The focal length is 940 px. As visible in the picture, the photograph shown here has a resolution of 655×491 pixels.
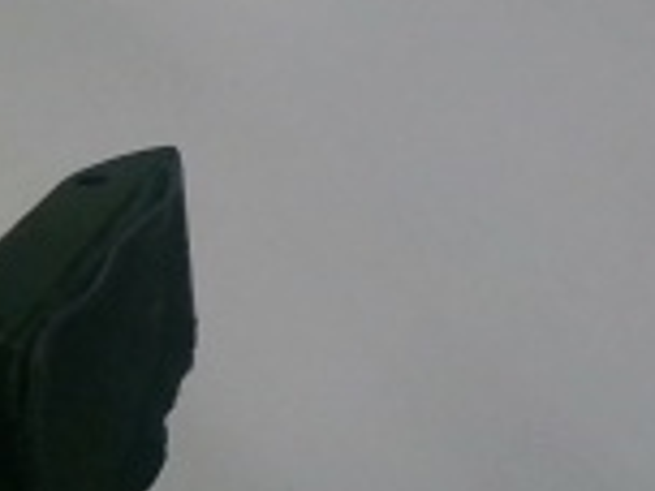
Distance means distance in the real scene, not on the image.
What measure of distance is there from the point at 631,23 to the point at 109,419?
30.4cm

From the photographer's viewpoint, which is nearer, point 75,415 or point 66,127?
point 75,415

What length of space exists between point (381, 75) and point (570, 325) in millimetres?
105

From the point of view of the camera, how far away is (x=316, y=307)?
222 millimetres

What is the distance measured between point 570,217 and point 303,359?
0.090m

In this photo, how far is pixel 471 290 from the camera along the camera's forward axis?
0.760ft

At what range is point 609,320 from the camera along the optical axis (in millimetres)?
231

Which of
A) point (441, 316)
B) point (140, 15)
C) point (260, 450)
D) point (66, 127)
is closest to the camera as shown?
point (260, 450)

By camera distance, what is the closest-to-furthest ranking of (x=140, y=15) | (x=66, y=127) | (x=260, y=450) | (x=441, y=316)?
(x=260, y=450) → (x=441, y=316) → (x=66, y=127) → (x=140, y=15)

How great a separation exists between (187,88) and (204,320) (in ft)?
0.277

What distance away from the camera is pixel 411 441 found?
200mm

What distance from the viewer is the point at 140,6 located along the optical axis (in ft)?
0.973

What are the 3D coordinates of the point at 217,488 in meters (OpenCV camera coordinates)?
(-0.020, 0.046, 0.188)

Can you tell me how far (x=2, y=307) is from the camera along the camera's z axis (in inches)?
2.73

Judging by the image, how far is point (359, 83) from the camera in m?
0.285

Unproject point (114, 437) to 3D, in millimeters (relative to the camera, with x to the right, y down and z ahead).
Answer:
(-17, 15, 80)

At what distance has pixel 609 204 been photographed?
0.857 ft

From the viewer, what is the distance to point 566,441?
0.205m

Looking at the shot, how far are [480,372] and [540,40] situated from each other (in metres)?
0.149

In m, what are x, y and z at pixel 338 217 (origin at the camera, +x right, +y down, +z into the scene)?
(0.004, -0.008, 0.243)

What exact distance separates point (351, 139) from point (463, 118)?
1.52 inches

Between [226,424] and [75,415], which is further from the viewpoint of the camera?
[226,424]

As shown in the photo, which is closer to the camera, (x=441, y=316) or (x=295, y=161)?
(x=441, y=316)
